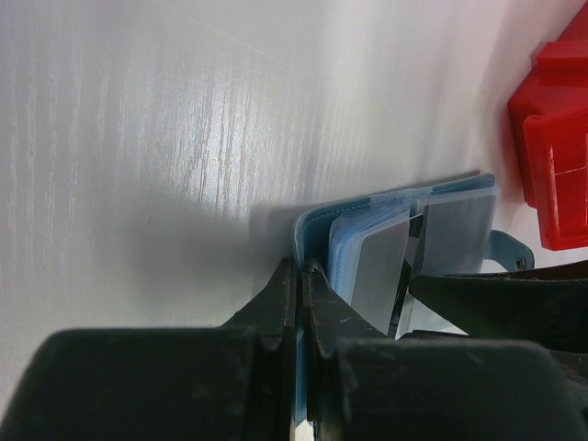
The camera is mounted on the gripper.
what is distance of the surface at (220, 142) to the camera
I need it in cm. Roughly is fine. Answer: The depth is 12 centimeters.
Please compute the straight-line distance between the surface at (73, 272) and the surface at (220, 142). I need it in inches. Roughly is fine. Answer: The distance is about 2 inches.
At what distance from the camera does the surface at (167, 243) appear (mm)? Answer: Somewhere near 117 millimeters.
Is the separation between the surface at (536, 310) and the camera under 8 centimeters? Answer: nope
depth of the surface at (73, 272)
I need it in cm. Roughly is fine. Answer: 10 centimeters or so.
